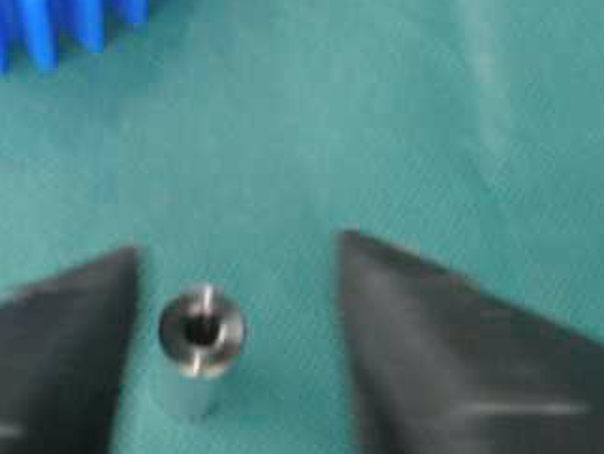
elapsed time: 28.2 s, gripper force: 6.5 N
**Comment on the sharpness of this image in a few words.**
Low resolution and fairly blurry

**Compute the depth of pixel (603,104) in camera coordinates.**
Roughly 22.0 centimeters.

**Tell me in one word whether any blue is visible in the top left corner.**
Yes

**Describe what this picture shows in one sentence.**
A small silvery metal cylinder with a hole in its top stands on a teal surface between two dark gripper fingers, with part of a blue ridged object in the upper left corner.

**Estimate how far the shaft at pixel (196,353) lies from pixel (561,64) in the physical scene.**
Roughly 9.4 centimeters in a straight line.

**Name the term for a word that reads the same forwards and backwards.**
A palindrome

**What's the depth of the shaft at pixel (196,353) in this frame?**
Roughly 16.7 centimeters.

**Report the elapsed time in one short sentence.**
The elapsed time is 28.2 s.

